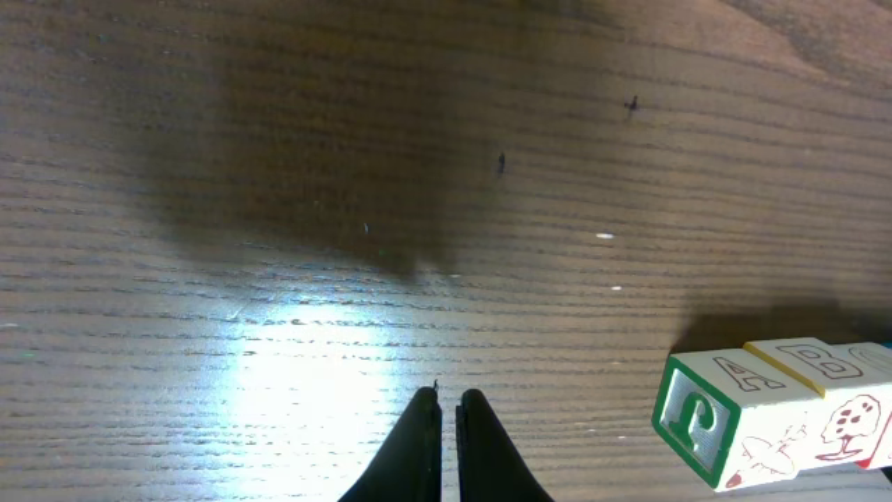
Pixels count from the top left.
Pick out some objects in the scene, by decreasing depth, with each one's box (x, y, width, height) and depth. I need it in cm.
- white alphabet block: [744, 337, 148, 133]; 13.6 cm
- white alphabet block: [652, 349, 172, 142]; 12.5 cm

